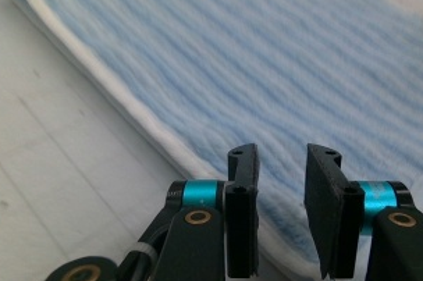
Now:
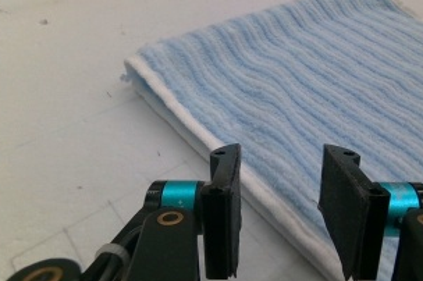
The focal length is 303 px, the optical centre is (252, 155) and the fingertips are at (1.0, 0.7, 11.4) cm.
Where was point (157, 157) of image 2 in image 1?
[36, 79]
